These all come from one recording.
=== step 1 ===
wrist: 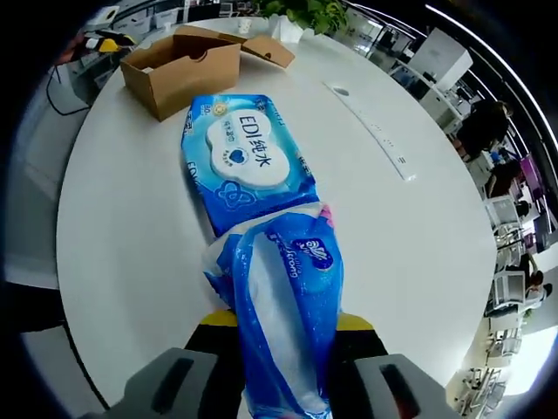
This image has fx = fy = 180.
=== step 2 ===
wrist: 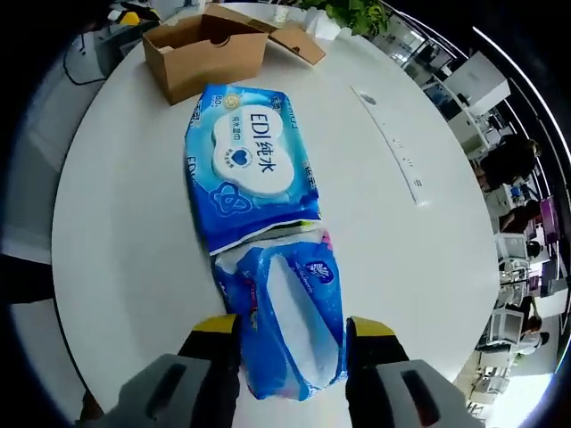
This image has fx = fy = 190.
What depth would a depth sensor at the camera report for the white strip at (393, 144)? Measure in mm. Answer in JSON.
{"estimate_mm": 289}
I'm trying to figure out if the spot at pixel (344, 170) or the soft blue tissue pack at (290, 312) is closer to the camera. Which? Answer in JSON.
{"estimate": "soft blue tissue pack at (290, 312)"}
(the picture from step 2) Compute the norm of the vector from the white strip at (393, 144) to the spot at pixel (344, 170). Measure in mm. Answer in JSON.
{"estimate_mm": 155}
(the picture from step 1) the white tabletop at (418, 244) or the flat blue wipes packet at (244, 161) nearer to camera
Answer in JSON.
{"estimate": "flat blue wipes packet"}
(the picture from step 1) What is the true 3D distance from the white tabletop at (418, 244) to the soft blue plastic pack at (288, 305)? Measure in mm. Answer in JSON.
{"estimate_mm": 255}
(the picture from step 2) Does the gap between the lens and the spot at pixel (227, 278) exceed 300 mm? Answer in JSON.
{"estimate": false}
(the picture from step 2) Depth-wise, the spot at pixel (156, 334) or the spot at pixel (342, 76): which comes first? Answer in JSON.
{"estimate": "spot at pixel (156, 334)"}
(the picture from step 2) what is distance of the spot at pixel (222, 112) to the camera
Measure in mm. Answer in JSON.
{"estimate_mm": 159}
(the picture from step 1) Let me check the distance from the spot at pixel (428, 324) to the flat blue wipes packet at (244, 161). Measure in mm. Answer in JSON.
{"estimate_mm": 332}
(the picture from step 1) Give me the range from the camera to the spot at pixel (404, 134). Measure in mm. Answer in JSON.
{"estimate_mm": 342}
